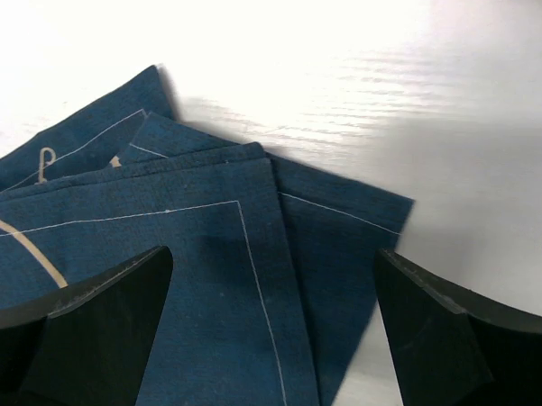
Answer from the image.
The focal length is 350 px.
tool tip to the cloth near column 263, row 322 (millimeters)	64
